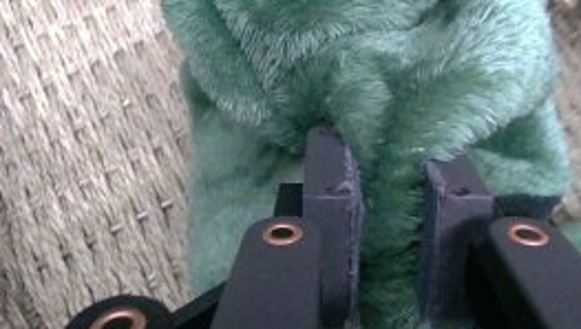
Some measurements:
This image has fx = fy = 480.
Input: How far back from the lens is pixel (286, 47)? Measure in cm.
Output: 11.2 cm.
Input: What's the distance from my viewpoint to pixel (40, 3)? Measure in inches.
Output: 9.1 in.
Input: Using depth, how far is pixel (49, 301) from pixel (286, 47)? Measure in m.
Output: 0.147 m.
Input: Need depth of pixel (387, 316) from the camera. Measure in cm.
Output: 9.5 cm.
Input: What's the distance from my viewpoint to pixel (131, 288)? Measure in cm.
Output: 19.4 cm.
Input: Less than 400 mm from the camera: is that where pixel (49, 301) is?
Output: Yes.
